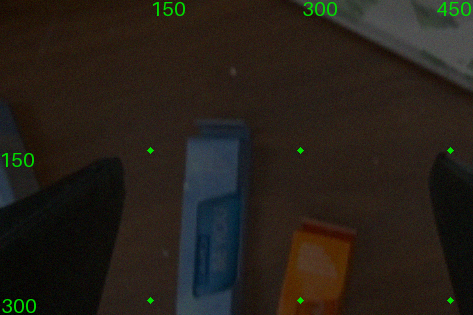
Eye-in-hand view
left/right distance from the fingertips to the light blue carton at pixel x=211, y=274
4.2 cm left
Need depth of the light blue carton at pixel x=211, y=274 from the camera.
about 34.7 cm
